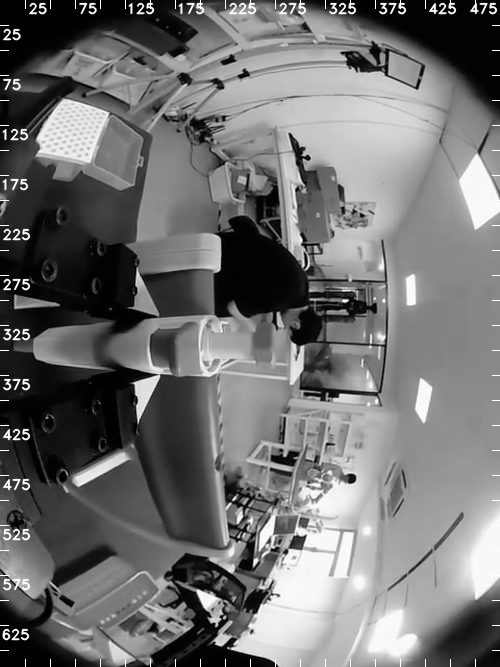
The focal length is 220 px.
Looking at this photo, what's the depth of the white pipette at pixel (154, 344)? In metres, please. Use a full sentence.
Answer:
The distance between the lens and the white pipette at pixel (154, 344) is 0.08 m.
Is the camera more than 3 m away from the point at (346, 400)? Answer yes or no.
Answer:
yes
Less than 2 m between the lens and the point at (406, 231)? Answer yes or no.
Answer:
no
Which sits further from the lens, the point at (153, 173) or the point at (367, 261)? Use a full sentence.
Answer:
Given the point at (367, 261) and the point at (153, 173), the farther one from the lens is the point at (367, 261).
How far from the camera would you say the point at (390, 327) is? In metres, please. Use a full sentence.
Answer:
The point at (390, 327) lies at roughly 4.55 m from the camera.
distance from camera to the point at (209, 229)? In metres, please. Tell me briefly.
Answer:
The camera depth at the point at (209, 229) is 1.82 m.
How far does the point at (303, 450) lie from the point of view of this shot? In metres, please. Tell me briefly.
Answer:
The camera depth at the point at (303, 450) is 2.82 m.
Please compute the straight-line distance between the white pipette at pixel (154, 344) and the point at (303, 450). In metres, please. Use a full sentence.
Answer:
A string stretched from the white pipette at pixel (154, 344) to the point at (303, 450) would measure 3.27 m.
